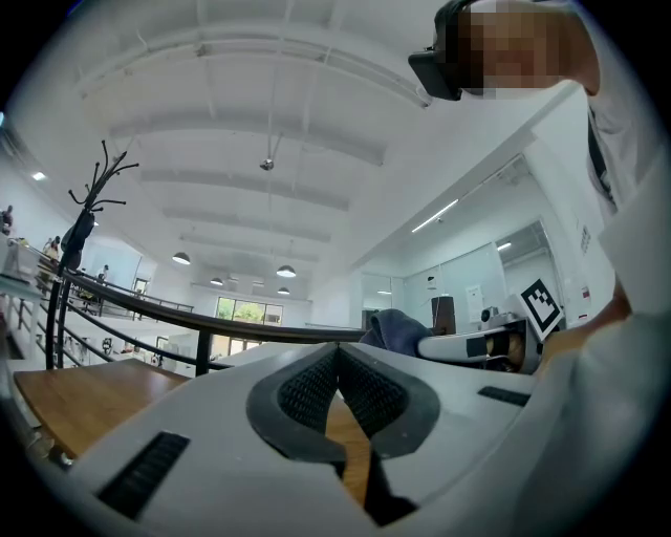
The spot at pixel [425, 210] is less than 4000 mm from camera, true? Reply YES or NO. YES
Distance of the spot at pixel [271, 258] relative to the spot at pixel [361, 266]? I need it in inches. 157.6
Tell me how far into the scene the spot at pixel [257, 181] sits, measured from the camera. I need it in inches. 138.4
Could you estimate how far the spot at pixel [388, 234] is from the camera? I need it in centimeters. 295.1
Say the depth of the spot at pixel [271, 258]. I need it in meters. 6.481
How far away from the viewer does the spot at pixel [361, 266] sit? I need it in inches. 184.7
